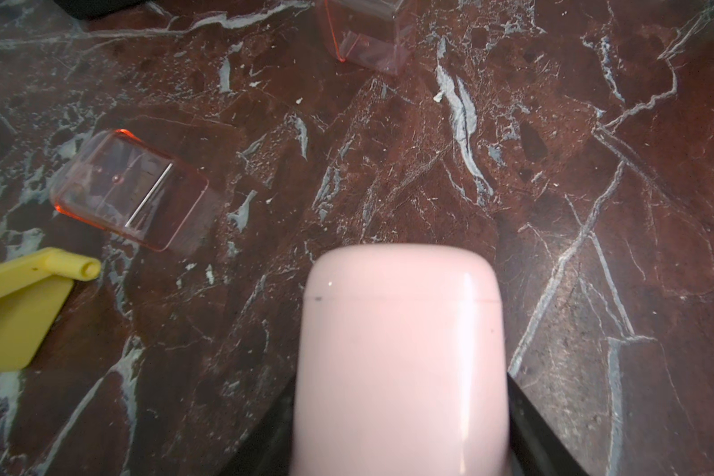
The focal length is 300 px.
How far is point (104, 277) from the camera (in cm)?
17.8
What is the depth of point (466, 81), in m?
0.217
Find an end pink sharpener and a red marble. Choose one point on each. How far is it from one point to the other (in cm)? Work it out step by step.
End pink sharpener: at (401, 401), depth: about 6.3 cm
Red marble: at (553, 146), depth: about 19.3 cm
Gap across the image: about 12.4 cm
Depth gap = 19.3 - 6.3 = 13.0 cm
Straight-line distance = sqrt(gap across the image^2 + depth gap^2) = sqrt(12.4^2 + 13.0^2) = 18.0 cm
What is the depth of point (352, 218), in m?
0.183
